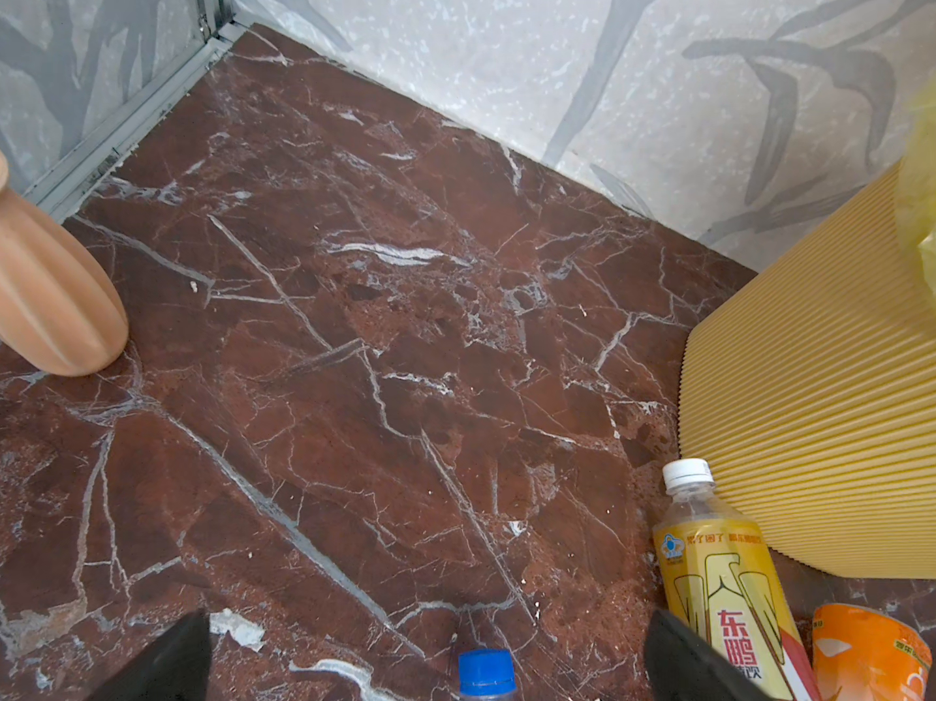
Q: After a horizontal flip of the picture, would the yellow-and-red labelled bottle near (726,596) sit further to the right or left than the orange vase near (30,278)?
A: left
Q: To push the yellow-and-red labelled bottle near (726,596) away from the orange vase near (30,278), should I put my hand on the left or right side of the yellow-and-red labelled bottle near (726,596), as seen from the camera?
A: left
